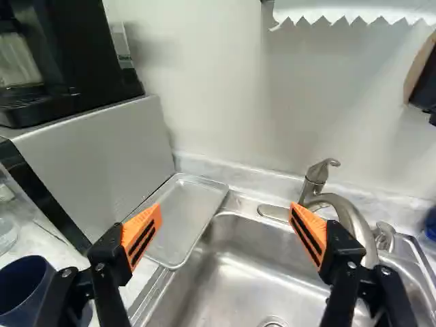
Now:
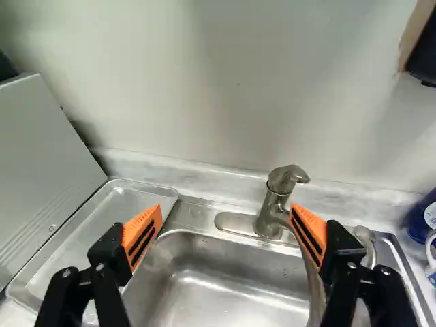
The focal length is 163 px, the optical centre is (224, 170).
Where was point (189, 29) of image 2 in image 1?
[260, 75]
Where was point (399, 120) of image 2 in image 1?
[408, 137]
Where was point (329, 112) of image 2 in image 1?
[353, 130]
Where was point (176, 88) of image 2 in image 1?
[242, 109]
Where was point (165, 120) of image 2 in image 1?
[229, 131]
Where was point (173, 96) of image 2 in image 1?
[239, 114]
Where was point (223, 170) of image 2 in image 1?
[267, 171]
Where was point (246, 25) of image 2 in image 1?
[297, 74]
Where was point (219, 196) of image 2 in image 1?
[260, 193]
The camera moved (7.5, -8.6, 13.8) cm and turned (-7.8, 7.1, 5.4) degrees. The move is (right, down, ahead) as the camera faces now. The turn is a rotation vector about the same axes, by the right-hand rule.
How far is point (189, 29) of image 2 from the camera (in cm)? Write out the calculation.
Same point in image 1: (260, 75)
Lens distortion: small
Corrected for the turn = (260, 75) rotated by (7.8, -7.1, -5.4) degrees = (231, 42)
Parallax in x = 231 − 189 = 42 px
Pixels from centre = 231 − 224 = 7 px
Depth = (focal length × move right − pixels from centre × move ahead) ÷ parallax = (163 × 7.5 − 7 × 13.8) ÷ 42 = (1222.5 − 96.6) ÷ 42 = 1125.9 ÷ 42 = 26.8 cm
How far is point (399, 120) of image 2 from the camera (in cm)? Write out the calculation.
Same point in image 1: (408, 137)
Lens distortion: too large to triangulate
Estimated depth ≈ 28.6 cm
